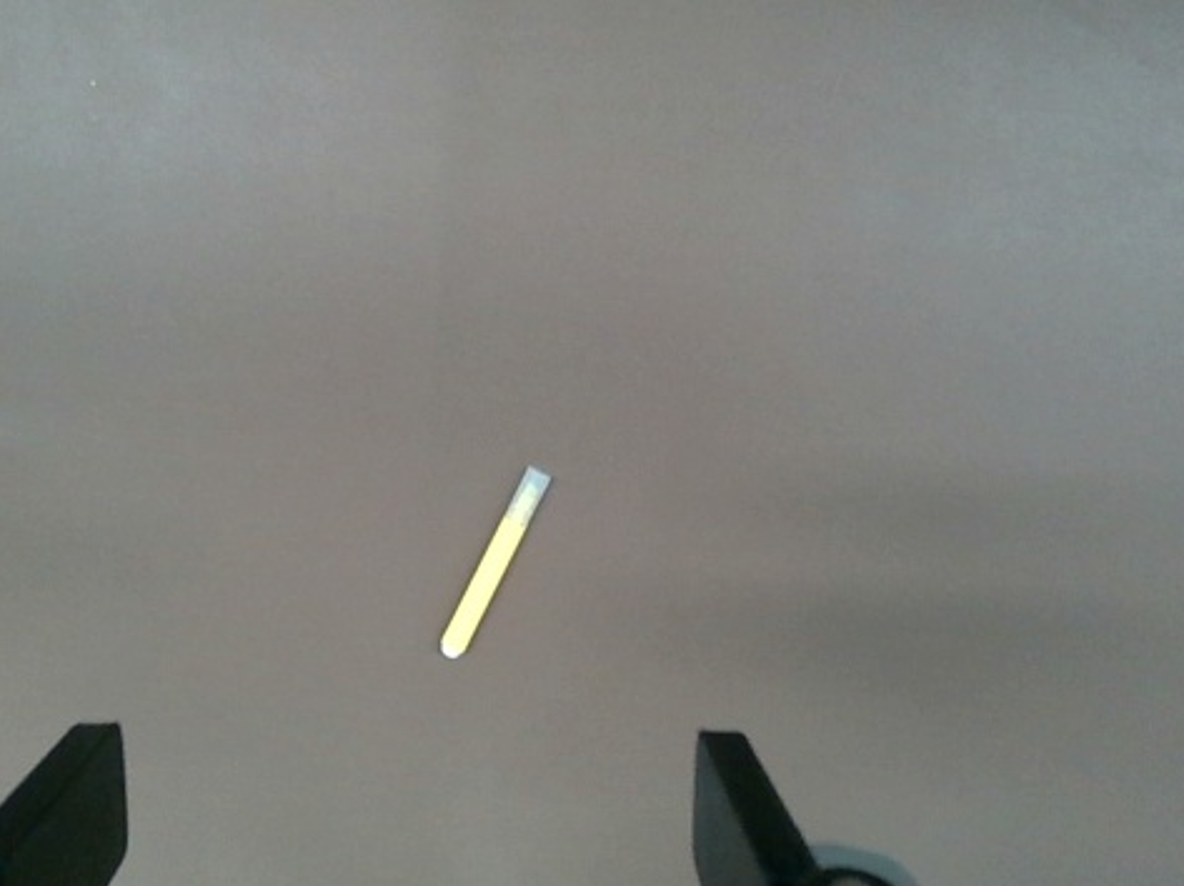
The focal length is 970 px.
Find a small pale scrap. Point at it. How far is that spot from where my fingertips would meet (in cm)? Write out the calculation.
Where the fingertips would meet: pixel (420, 752), depth ≈ 16.4 cm
Small pale scrap: pixel (509, 534), depth ≈ 60.2 cm
Ahead = object depth - fingertip depth = 60.2 - 16.4 = 43.8 cm
Right of the fingertips ≈ 2.6 cm
Down from the fingertips ≈ 2.4 cm
Distance = sqrt(ahead^2 + right^2 + down^2) = sqrt(43.8^2 + 2.6^2 + 2.4^2) = 43.9 cm
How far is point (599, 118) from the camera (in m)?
0.563
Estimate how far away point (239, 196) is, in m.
0.582
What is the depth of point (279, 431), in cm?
60.3
